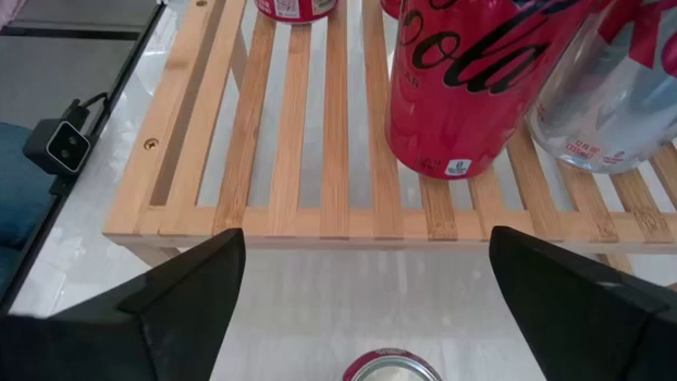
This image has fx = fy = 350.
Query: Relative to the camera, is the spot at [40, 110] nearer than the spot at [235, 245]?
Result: No
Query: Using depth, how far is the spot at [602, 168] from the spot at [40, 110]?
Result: Around 1.811 m
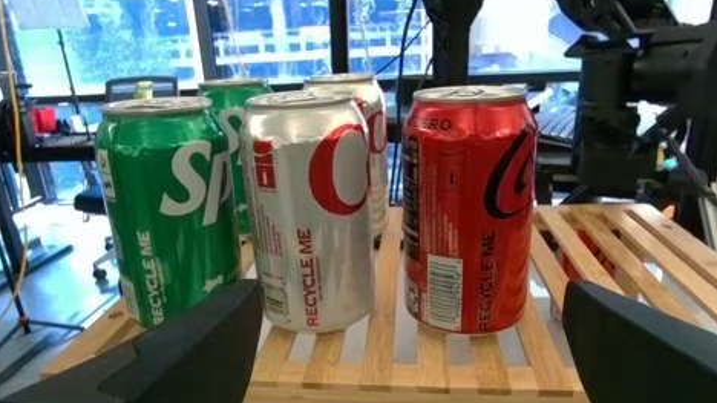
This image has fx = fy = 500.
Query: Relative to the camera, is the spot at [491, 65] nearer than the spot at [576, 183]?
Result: No
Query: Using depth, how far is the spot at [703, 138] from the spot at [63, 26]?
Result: Around 3.589 m
